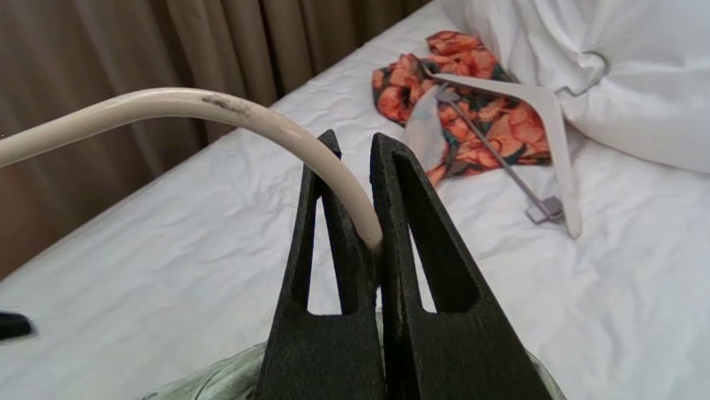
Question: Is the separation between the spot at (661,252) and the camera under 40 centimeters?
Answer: no

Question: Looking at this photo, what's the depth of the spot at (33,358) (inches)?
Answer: It's roughly 27.2 inches from the lens.

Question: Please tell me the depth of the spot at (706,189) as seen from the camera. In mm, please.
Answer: 813 millimeters or so.

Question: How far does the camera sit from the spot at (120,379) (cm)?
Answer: 66.2 centimeters or so.

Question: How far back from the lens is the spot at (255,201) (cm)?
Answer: I'd say 90.7 centimeters.

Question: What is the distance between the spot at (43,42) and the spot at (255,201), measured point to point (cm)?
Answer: I'd say 100.6 centimeters.

